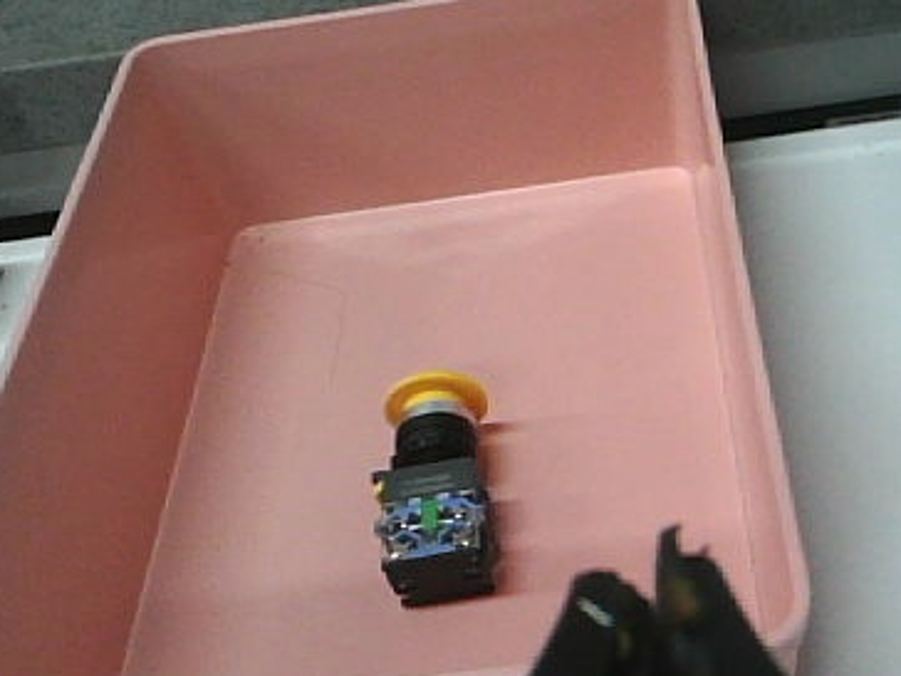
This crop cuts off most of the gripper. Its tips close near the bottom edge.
### In a straight line, how far is the pink bin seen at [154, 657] from the fingertips? Use a full sentence.
The distance from the fingertips to the pink bin is 0.354 metres.

